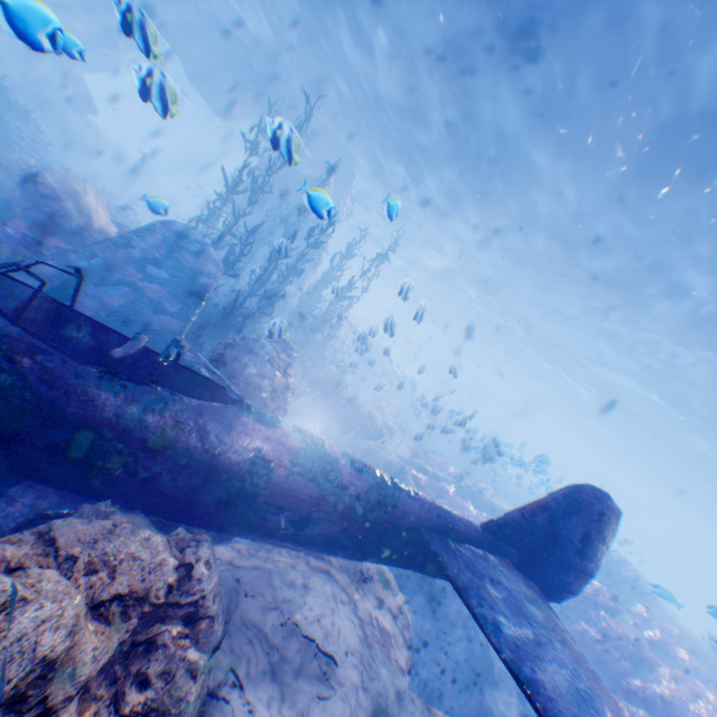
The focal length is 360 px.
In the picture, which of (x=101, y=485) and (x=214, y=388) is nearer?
(x=101, y=485)

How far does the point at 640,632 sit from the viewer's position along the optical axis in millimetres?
13852

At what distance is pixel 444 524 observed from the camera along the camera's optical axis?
421 cm

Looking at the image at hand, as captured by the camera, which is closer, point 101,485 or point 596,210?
point 101,485

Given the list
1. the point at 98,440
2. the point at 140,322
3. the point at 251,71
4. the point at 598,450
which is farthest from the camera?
the point at 598,450

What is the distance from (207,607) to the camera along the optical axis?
8.21ft

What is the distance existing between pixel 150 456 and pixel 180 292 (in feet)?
16.3

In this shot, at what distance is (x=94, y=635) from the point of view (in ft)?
5.95

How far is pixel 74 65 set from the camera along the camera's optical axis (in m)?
20.3

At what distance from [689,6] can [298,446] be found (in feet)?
37.9

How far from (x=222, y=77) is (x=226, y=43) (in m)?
2.60

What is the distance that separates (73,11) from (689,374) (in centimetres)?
3791

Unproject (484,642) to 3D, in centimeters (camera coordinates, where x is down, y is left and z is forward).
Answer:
(733, -325, 925)

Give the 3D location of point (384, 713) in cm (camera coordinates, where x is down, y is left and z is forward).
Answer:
(318, -24, 321)

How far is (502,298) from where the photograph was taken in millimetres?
27438

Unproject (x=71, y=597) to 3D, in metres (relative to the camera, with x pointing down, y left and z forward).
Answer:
(1.12, 1.35, 1.68)

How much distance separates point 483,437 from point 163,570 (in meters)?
17.9

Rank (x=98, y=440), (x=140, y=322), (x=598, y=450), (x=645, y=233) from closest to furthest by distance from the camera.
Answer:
1. (x=98, y=440)
2. (x=140, y=322)
3. (x=645, y=233)
4. (x=598, y=450)

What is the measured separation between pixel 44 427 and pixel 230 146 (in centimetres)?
5572

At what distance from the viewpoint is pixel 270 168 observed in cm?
1177

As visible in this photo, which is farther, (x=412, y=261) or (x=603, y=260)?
(x=412, y=261)

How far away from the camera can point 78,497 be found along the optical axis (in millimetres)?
3412

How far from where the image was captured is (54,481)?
10.7 feet
